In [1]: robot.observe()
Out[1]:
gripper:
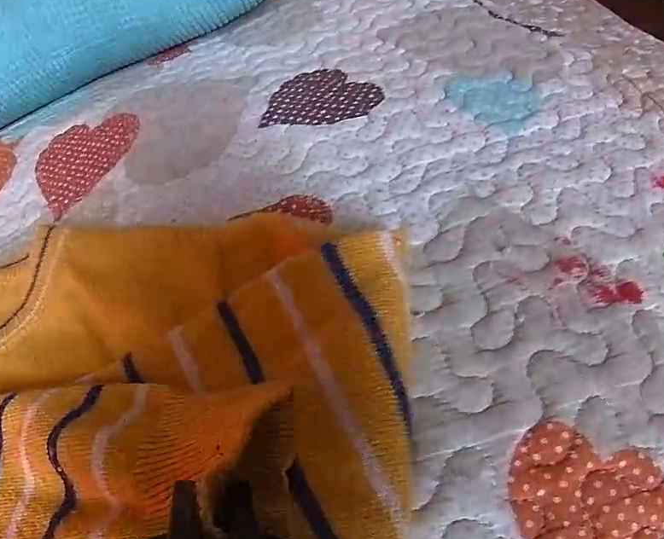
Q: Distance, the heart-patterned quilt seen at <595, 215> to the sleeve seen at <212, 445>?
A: 178 mm
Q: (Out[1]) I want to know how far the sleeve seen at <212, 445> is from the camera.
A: 128 mm
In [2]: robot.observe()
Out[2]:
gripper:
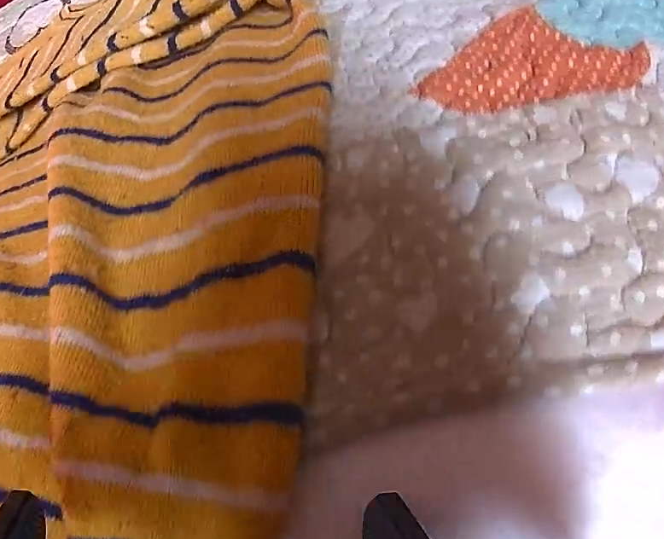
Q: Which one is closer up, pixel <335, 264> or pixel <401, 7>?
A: pixel <335, 264>
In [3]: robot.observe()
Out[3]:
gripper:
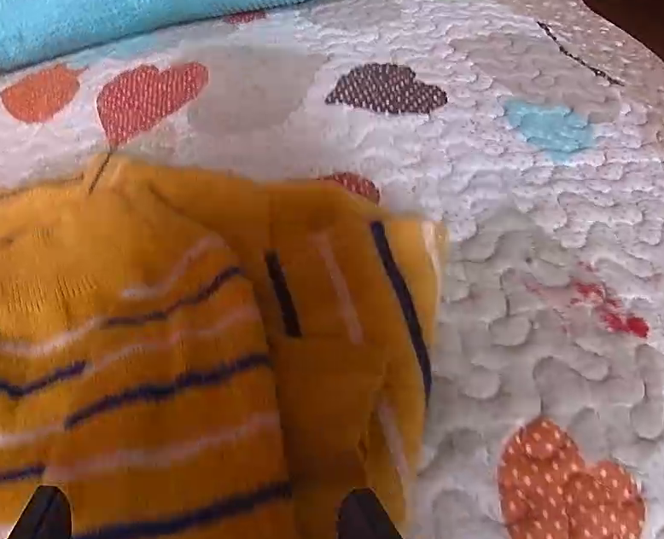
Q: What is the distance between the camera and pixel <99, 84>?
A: 373 mm
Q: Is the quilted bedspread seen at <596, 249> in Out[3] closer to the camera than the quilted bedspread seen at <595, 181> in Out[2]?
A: no
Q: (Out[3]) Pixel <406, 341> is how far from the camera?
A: 178 mm
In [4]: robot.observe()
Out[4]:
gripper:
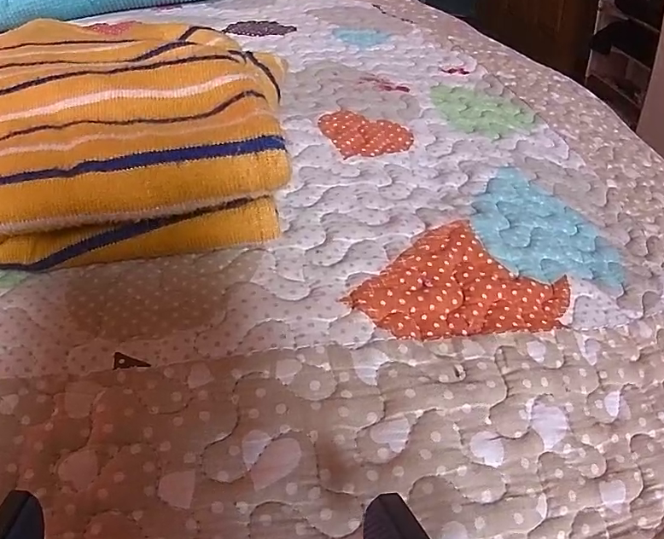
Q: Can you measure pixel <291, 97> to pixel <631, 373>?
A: 268 mm
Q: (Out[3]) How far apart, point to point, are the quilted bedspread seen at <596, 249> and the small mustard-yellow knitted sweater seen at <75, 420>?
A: 222 mm
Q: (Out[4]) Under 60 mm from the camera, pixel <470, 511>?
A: no
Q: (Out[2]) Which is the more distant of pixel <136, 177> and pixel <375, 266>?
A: pixel <136, 177>
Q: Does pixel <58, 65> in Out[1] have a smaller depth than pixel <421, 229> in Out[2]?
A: no
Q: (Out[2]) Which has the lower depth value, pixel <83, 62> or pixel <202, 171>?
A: pixel <202, 171>
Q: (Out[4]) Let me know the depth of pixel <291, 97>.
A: 349 mm
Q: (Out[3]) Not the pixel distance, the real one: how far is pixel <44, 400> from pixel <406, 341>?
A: 125 mm
